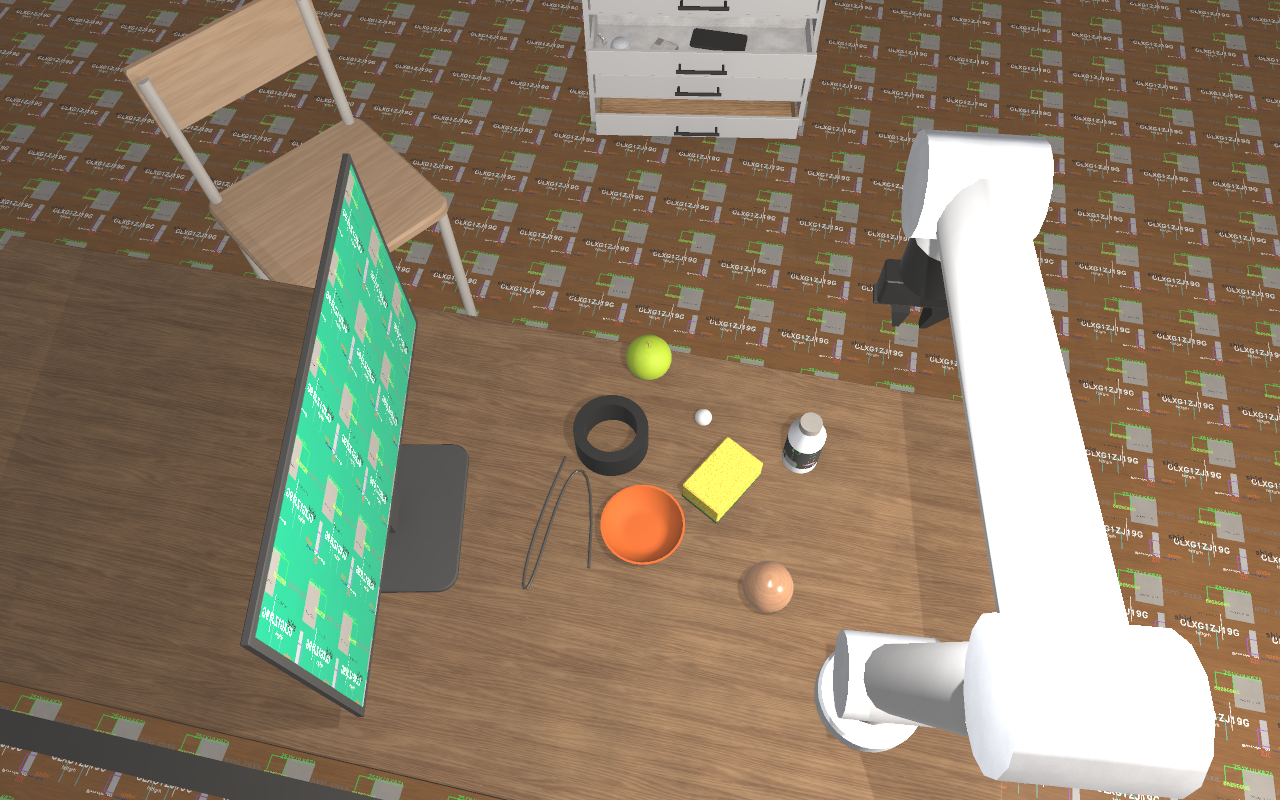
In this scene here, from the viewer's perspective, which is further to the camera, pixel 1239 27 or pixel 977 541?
pixel 1239 27

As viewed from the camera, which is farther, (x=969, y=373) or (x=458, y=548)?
(x=458, y=548)

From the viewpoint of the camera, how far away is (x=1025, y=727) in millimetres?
504

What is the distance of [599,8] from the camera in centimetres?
250.6

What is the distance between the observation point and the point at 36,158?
283.5 centimetres

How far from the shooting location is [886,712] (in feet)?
3.22

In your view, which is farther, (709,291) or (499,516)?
(709,291)

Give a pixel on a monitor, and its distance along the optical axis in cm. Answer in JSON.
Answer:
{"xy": [351, 473], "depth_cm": 102.0}

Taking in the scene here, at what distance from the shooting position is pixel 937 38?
3.07 m

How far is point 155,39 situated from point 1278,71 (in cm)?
382.7

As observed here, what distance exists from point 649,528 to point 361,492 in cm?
39.7

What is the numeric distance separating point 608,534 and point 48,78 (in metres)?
2.94

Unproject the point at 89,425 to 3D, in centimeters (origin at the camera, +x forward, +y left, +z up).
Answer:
(133.4, 82.5, -3.8)

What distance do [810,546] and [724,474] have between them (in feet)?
0.51

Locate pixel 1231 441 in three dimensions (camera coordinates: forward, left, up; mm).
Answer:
(2312, -1536, -108)

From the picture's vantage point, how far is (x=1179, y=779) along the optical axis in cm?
50.6

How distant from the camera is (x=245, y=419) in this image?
1.34 metres

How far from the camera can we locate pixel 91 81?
9.854ft
